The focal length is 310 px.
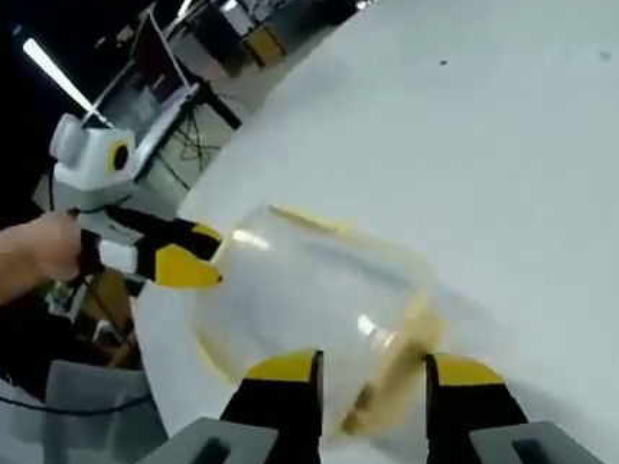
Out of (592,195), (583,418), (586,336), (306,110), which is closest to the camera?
(583,418)

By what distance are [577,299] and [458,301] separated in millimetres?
77

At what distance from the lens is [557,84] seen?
195mm

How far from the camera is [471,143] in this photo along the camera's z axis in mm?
231

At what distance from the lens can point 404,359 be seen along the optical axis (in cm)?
11.4

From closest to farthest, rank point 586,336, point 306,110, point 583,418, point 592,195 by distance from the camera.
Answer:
point 583,418, point 586,336, point 592,195, point 306,110

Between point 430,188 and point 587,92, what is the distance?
184mm

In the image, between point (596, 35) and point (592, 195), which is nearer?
point (592, 195)

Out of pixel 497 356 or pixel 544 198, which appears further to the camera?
pixel 544 198

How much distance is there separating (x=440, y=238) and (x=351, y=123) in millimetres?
228

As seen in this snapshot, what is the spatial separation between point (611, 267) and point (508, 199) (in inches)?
3.56

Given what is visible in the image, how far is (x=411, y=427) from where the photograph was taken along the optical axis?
149 mm

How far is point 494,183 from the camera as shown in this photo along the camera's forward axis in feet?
0.646

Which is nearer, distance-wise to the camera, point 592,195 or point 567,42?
point 592,195

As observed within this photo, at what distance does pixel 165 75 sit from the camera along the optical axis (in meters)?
0.672

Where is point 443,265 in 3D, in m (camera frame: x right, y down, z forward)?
(0.090, 0.024, 0.193)

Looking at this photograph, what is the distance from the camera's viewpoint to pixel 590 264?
12.2cm

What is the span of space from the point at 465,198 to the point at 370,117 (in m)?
0.192

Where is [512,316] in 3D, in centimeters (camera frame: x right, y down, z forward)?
(11.5, 5.1, 14.4)

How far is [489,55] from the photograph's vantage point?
27.9 cm

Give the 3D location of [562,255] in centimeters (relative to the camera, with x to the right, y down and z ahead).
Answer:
(15.0, 1.6, 13.9)

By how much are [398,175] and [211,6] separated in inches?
243.77

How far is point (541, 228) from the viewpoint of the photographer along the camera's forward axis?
0.156 meters
